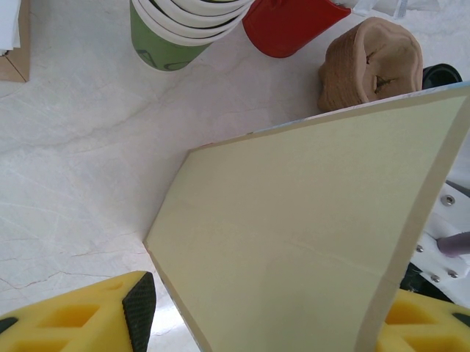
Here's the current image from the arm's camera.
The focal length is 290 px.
In the wrist camera, up or down from the end effector centerline, how far is the red holder at x=294, y=25 in centimeters? Roughly is fine. Reply in plain English.

8 centimeters up in the wrist view.

How far laterally do the gripper fingers have to travel to be aligned with the red holder at x=294, y=25 in centimeters? Roughly is fine. Reply in plain English.

Should be 6 centimeters right.

If the gripper moves 10 centimeters in the direction it points, is it still short of the red holder at x=294, y=25, or not?

yes

